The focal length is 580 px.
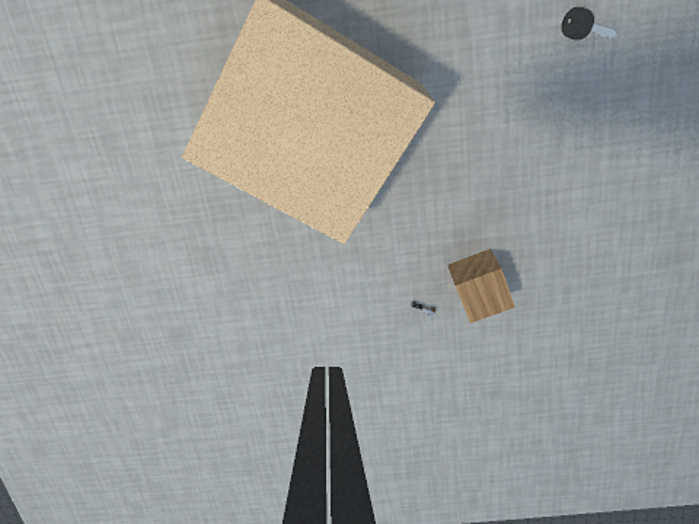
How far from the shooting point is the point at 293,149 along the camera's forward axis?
0.424 metres

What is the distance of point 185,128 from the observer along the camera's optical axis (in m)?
0.504

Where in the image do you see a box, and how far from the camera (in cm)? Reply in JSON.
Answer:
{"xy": [306, 120], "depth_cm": 41.5}

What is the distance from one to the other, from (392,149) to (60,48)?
291mm

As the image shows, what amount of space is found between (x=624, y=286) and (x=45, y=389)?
61.3 cm

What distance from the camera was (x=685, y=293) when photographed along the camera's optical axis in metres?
0.580

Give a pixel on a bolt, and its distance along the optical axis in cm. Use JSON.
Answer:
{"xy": [425, 309], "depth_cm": 57.7}

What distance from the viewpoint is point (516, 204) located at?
0.538 m

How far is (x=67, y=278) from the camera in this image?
0.567m

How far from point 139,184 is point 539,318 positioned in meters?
0.410

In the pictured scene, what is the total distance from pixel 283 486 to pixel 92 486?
230mm

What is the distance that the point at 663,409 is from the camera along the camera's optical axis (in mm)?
642

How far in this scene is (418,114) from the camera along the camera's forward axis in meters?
0.414

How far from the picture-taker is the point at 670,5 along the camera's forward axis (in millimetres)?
467

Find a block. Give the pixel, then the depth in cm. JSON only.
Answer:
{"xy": [481, 286], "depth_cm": 52.5}

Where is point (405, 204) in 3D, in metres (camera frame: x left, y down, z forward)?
(-0.051, -0.053, 0.537)

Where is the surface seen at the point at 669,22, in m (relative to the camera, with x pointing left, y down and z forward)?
(-0.255, -0.192, 0.472)

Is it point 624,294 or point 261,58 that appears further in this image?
point 624,294

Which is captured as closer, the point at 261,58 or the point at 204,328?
the point at 261,58

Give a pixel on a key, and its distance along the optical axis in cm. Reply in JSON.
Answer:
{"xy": [583, 25], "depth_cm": 46.9}
